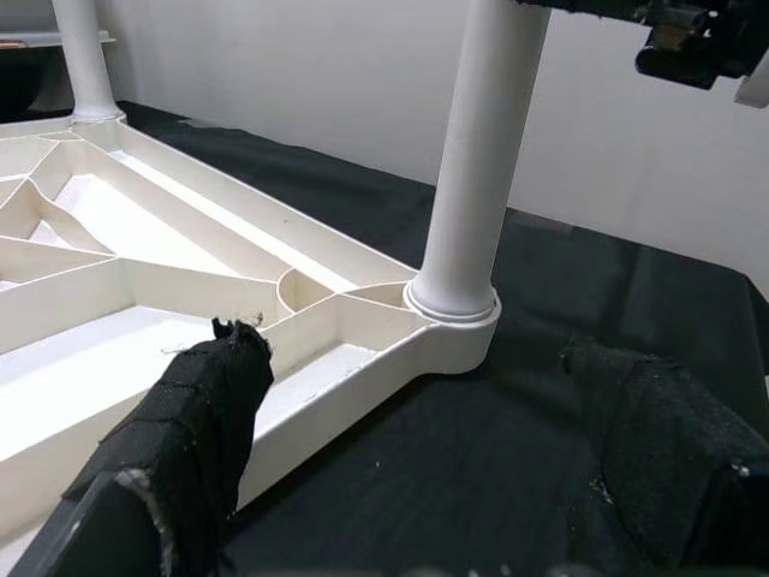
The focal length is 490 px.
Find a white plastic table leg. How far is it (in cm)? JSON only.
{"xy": [452, 291], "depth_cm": 27.9}
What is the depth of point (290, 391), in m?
0.256
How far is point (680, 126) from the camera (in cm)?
44.1
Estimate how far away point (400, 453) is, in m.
0.237
